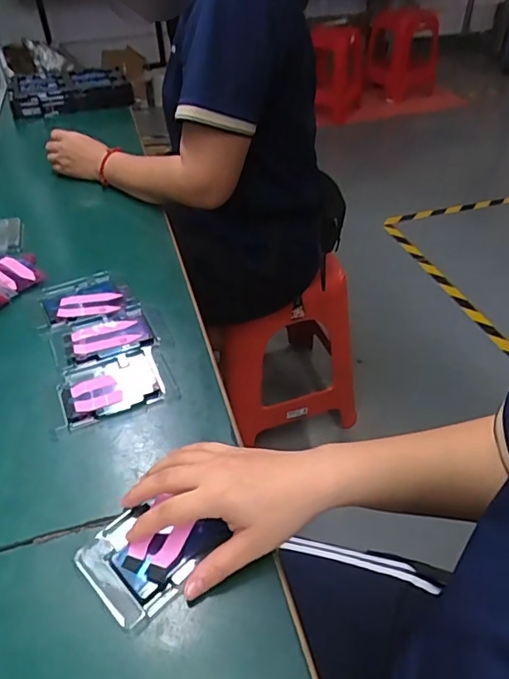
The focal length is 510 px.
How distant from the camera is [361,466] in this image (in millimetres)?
398

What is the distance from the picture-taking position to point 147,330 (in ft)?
1.927

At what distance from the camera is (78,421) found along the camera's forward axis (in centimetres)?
49.0

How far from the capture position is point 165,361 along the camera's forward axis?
557 millimetres

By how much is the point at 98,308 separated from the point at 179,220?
309 millimetres

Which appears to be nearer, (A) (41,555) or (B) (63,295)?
(A) (41,555)

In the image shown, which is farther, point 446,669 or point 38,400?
point 38,400

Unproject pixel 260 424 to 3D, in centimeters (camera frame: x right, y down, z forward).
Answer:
(1.5, 20.1, 121.1)

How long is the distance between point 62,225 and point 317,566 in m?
1.166

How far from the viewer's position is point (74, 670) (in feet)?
1.117

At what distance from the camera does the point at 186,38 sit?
0.744 meters

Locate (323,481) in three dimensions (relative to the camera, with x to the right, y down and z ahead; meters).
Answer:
(0.052, 0.107, 0.389)

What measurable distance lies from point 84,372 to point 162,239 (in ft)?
0.974

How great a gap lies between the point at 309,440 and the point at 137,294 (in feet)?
2.734

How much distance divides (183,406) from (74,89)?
1010 millimetres

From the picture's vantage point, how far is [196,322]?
59.8 cm

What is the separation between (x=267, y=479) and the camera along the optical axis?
38.6cm

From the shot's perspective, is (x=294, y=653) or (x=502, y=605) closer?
(x=502, y=605)

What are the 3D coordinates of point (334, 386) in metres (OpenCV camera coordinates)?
(0.195, 0.115, 1.246)

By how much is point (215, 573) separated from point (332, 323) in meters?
0.812

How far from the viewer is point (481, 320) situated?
1614 millimetres

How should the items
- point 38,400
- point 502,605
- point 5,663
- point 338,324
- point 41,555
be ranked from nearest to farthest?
point 502,605, point 5,663, point 41,555, point 38,400, point 338,324

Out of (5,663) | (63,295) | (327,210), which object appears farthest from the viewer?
(327,210)
